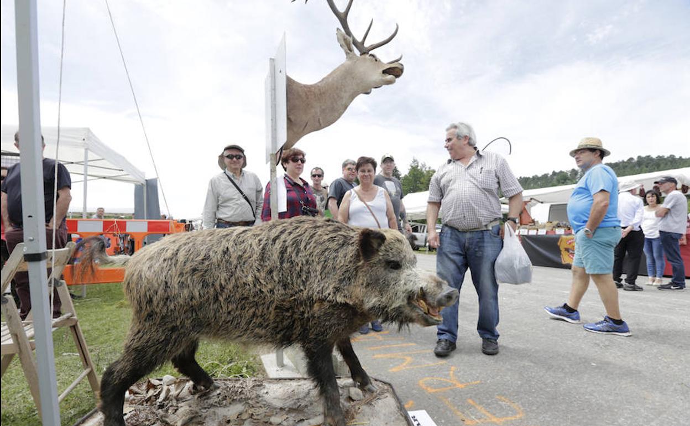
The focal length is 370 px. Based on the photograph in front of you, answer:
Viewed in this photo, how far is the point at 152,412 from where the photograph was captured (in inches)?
94.7

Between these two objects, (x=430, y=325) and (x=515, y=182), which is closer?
(x=430, y=325)

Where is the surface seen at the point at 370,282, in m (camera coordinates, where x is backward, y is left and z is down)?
(-2.24, -0.16, 0.43)

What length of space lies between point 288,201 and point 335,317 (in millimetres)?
1738

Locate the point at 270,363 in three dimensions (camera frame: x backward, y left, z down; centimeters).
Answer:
(-329, 67, 135)

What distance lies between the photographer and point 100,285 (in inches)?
297

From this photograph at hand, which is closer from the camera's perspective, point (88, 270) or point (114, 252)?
point (88, 270)

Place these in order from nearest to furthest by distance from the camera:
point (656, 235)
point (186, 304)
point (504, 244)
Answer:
point (186, 304) < point (504, 244) < point (656, 235)

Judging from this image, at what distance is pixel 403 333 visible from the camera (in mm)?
4301

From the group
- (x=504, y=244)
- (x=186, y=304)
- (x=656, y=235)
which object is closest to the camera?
(x=186, y=304)

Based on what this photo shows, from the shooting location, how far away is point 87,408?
8.64 feet

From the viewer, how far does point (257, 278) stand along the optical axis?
2.15 metres

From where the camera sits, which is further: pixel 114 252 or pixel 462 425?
pixel 114 252

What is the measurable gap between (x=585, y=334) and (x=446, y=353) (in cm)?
177

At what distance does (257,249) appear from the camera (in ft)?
7.28

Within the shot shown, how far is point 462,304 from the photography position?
5.87 meters

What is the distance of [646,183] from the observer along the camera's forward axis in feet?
42.0

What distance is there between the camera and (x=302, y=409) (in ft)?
8.09

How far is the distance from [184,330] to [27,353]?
2.79 feet

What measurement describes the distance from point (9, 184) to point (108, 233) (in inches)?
172

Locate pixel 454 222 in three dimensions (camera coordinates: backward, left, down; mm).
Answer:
(-3664, -1099, 97)

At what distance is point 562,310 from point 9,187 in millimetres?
6124

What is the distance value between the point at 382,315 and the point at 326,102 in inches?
119
